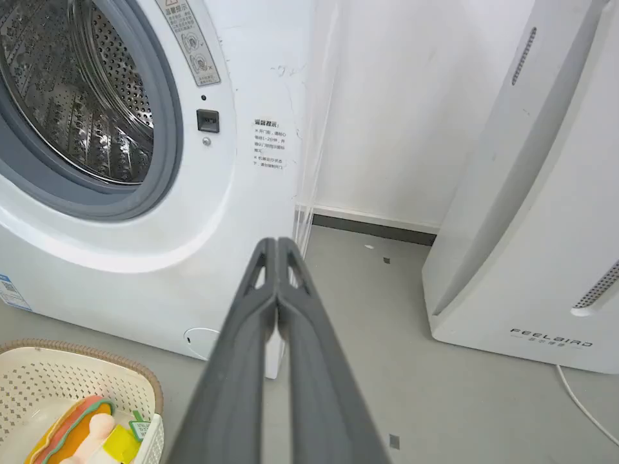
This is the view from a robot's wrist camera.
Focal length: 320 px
The spot at [62, 120] appears at a camera distance of 59.0 centimeters.
Of the spot at [541, 397] and the spot at [616, 302], the one nearer the lens is the spot at [616, 302].
Weighing the spot at [512, 202] against the spot at [467, 55] for camera distance, the nearer is the spot at [512, 202].
The camera's distance to the spot at [446, 61] comes out to 68.4 centimeters.
The real-world distance between the spot at [62, 120] and the spot at [512, 202] is approximately 83.9 centimeters.
